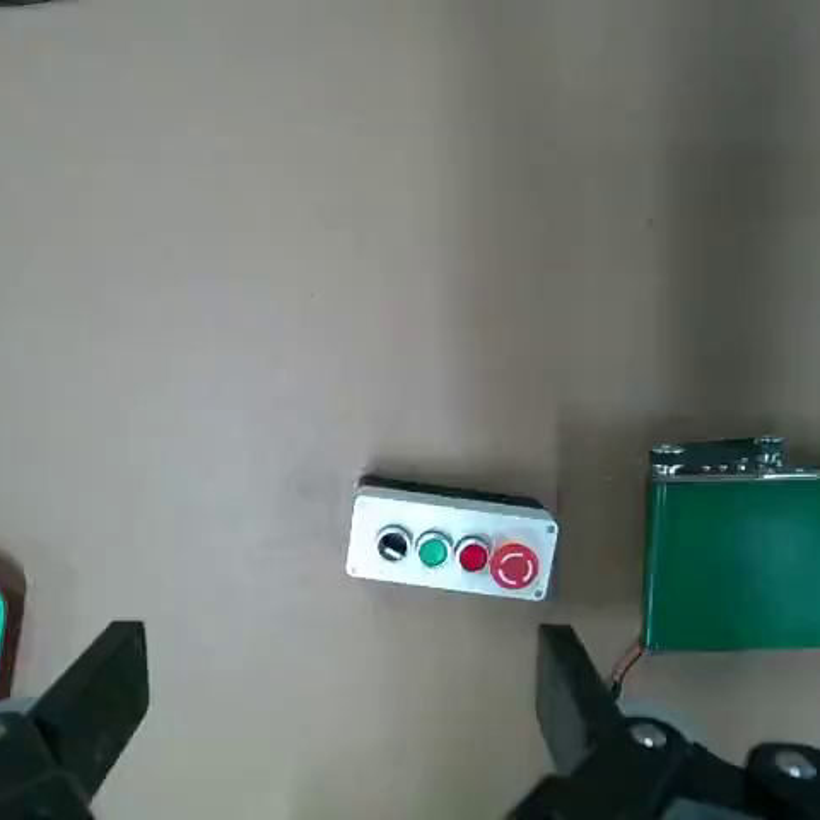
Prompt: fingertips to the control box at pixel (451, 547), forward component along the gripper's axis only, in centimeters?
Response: 38.2cm.

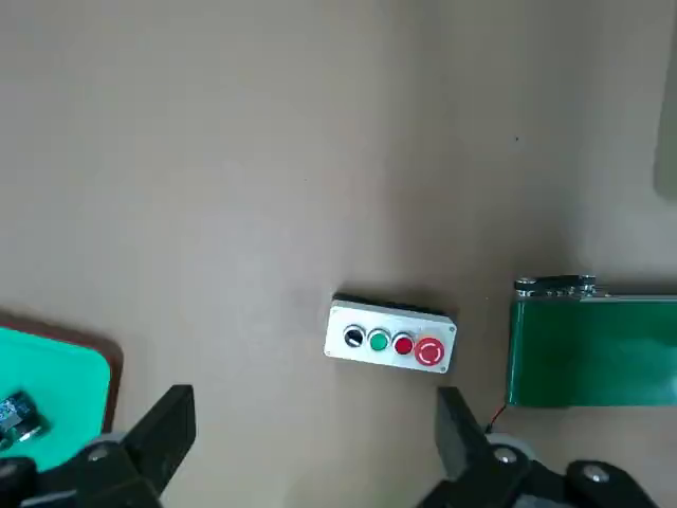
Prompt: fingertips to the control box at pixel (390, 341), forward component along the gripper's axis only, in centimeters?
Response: 37.8cm.

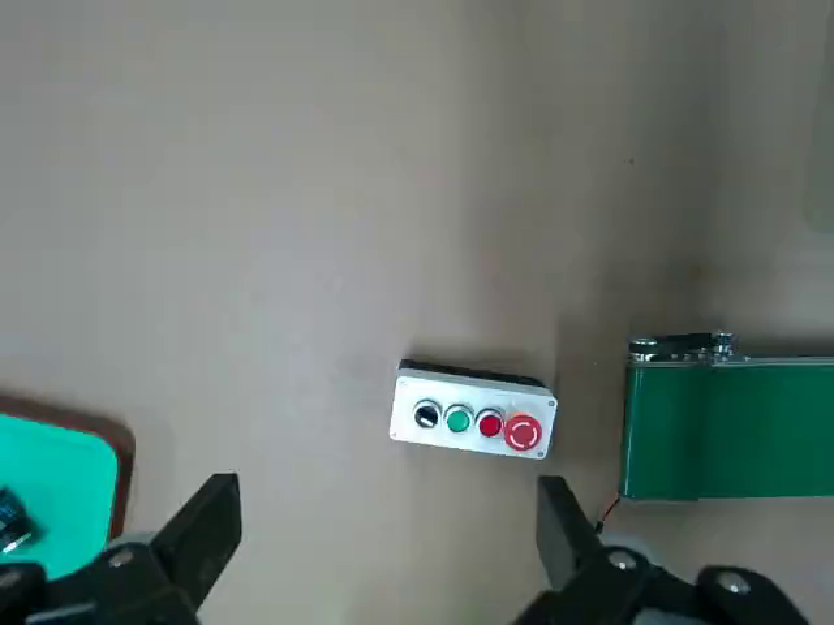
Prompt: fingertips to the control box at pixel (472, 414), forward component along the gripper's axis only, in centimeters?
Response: 36.4cm.

